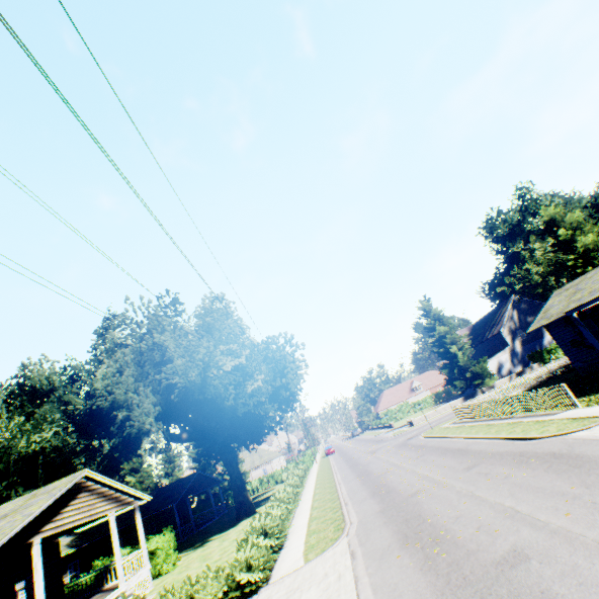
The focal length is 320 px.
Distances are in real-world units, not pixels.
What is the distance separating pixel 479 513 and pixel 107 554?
34.9m

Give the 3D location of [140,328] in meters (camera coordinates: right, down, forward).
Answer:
(-13.94, 2.66, 28.02)

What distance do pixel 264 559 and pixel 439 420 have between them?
1226 inches

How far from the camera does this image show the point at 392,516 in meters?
12.3

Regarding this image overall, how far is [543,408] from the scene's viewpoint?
59.5 ft

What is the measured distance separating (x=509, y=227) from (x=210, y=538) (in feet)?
211

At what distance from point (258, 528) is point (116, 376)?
17.0 meters

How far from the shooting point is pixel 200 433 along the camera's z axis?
28.6 meters

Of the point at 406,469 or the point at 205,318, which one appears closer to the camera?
the point at 406,469

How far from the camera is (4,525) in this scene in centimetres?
1211

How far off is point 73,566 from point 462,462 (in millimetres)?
41670

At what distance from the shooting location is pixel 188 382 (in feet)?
74.4

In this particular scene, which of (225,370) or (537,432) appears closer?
(537,432)

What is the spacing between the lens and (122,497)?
18.5 metres

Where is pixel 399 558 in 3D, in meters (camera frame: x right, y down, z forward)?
(2.72, 7.12, 8.72)

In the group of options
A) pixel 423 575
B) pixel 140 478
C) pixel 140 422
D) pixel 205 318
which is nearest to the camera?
pixel 423 575

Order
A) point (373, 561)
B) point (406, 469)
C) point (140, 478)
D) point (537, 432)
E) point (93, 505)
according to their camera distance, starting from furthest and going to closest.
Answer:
point (140, 478) > point (406, 469) > point (93, 505) > point (537, 432) > point (373, 561)

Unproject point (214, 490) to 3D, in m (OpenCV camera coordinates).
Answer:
(-13.30, 29.83, 49.26)

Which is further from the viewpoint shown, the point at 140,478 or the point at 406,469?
the point at 140,478

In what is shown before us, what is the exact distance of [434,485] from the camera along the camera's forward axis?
13874mm

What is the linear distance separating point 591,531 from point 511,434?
11110mm

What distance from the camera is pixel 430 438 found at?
89.0 feet

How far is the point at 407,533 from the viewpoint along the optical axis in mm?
10083
